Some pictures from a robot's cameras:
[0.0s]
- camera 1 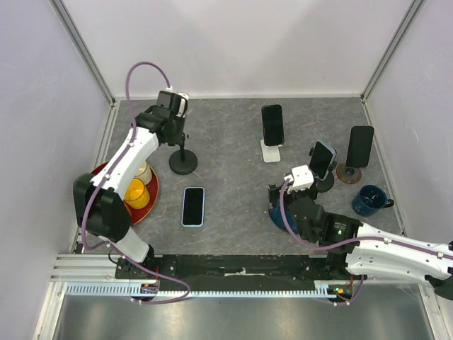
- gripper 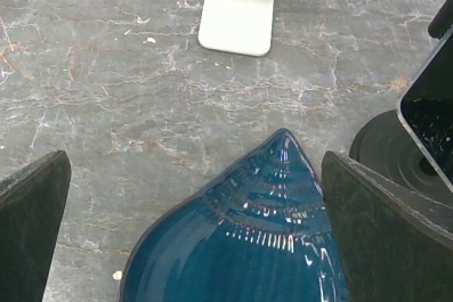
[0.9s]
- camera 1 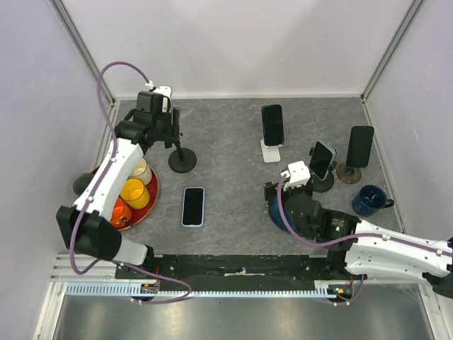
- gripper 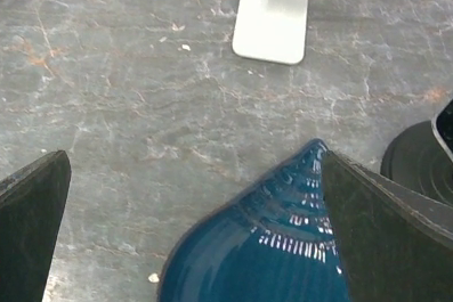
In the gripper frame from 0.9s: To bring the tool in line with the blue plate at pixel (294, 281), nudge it right.
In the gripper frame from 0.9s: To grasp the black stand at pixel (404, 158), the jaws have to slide right.
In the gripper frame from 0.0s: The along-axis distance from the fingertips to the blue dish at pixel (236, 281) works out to 2 centimeters.
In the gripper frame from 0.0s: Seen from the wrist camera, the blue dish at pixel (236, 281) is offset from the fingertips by 3 centimeters right.
